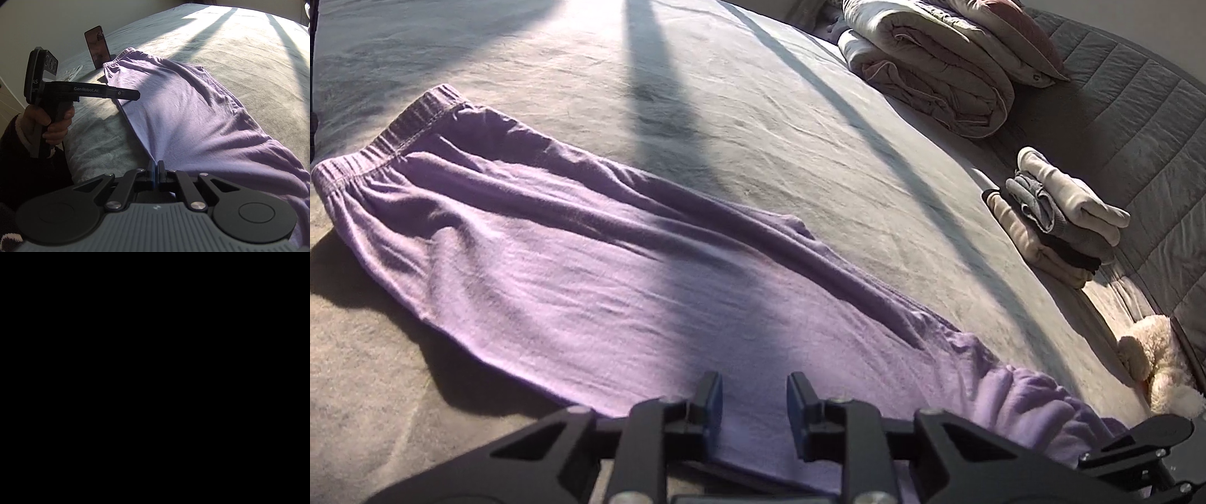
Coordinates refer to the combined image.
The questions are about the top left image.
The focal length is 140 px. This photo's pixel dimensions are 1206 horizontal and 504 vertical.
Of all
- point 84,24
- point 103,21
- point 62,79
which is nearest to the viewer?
point 62,79

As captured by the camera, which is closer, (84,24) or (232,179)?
(232,179)

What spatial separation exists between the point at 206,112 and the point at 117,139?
0.144 m

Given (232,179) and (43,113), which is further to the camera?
(43,113)

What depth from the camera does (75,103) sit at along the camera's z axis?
0.353m

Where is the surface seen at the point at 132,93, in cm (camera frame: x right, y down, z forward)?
(-3.9, -5.9, 23.4)

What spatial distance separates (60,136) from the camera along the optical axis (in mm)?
203

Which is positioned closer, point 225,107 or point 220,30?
point 225,107

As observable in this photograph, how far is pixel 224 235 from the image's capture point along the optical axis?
0.038 metres

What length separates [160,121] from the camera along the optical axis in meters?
0.217

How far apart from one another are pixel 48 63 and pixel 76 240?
22.7 cm

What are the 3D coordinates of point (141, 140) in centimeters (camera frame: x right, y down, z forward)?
(-2.0, 1.6, 20.4)

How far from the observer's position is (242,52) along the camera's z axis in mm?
294

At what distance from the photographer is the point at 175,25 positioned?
0.609 m

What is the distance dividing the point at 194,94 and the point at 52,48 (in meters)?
1.619

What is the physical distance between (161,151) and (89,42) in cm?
50.0

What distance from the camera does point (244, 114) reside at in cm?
17.0

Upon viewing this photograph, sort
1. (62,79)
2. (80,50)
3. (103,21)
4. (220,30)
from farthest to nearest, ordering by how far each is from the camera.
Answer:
(103,21) > (80,50) > (62,79) > (220,30)

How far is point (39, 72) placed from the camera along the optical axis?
13.9 cm

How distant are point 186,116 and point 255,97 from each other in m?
0.125

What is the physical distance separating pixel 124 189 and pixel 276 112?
22.9 centimetres

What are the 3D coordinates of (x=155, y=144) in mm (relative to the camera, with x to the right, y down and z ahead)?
(-1, 22, 194)

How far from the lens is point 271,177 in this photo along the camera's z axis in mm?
113
